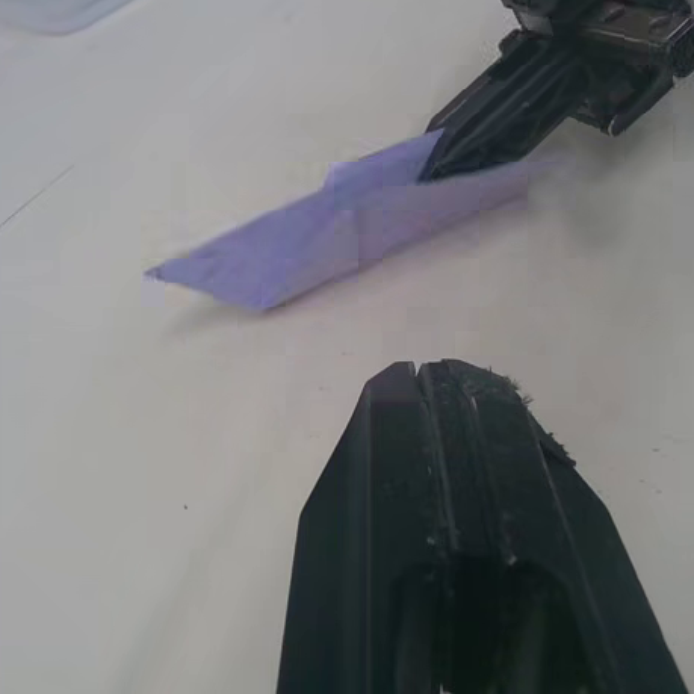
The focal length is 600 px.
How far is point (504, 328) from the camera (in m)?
0.197
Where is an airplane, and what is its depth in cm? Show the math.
Position in the image: (336, 241)
Endpoints: (326, 177), (367, 265)
Apparent span = sqrt((367 - 326)^2 + (265 - 177)^2) = 97 px
Actual span: about 3.6 cm
Distance = focal length * actual span / apparent span = 600 * 3.6 / 97 = 22.3 cm
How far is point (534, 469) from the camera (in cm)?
6.4
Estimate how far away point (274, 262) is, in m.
0.211
